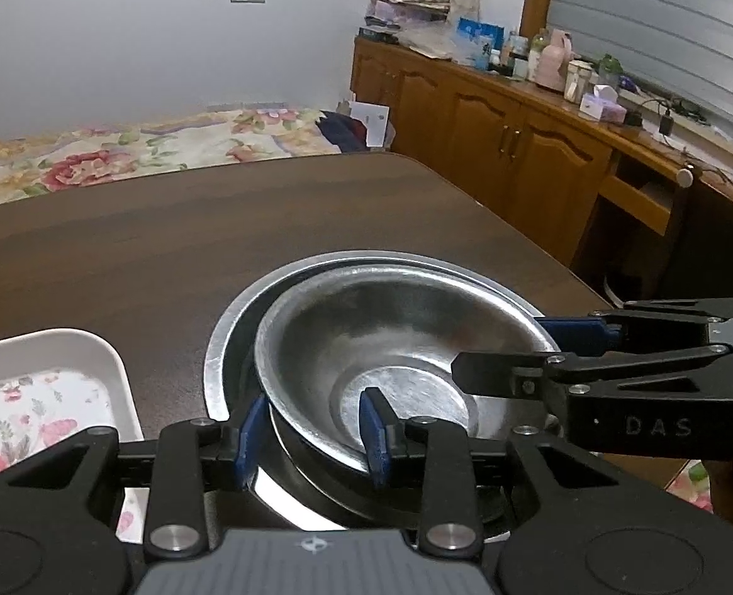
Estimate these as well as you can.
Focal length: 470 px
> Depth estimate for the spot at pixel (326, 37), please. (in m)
2.06 m.
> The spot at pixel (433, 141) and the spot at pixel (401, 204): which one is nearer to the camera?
The spot at pixel (401, 204).
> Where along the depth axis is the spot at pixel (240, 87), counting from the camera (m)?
2.01 m.
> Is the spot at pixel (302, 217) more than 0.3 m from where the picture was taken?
Yes.
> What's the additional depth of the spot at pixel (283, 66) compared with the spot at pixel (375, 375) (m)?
1.84 m.
